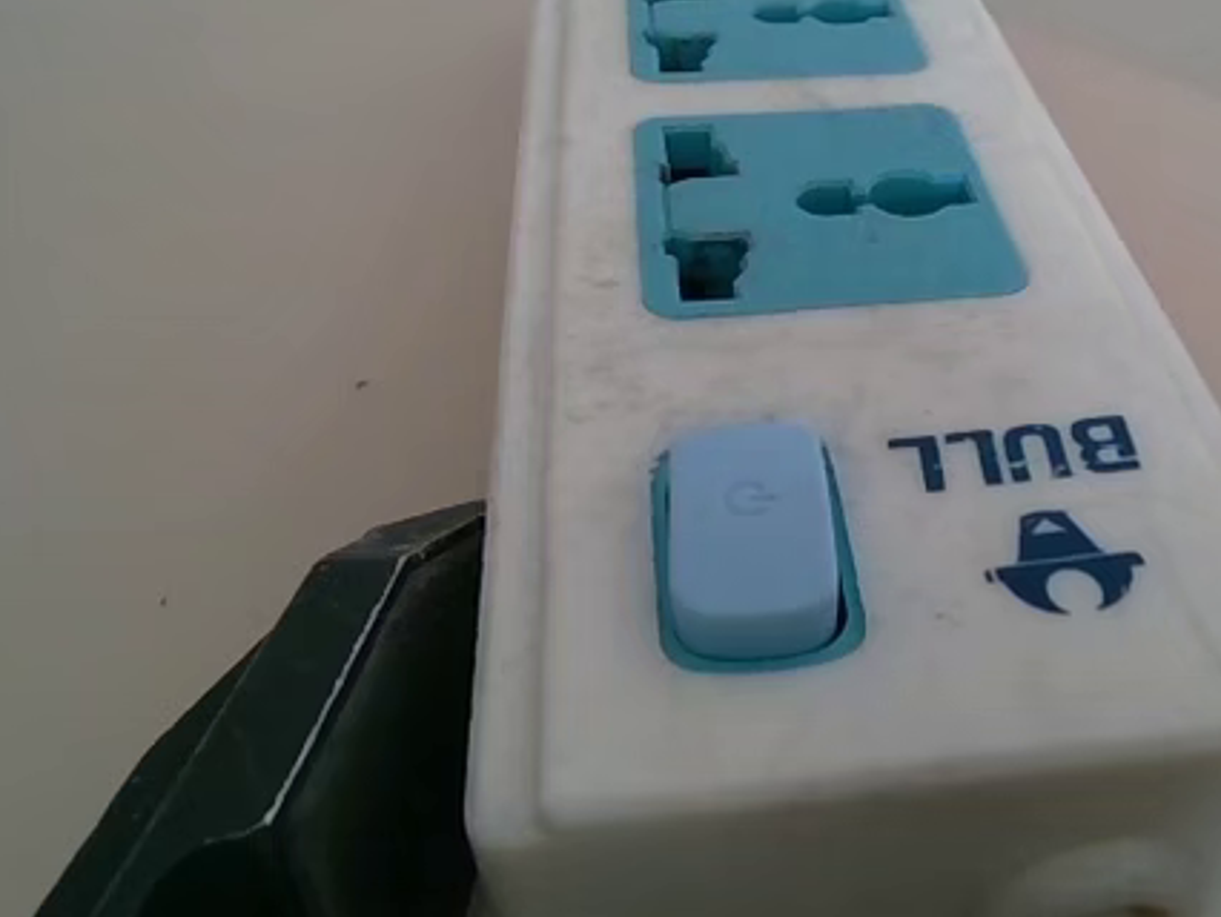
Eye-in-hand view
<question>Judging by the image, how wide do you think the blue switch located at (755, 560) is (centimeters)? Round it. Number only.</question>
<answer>1</answer>
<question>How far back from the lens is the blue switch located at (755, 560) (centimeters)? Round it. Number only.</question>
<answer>7</answer>
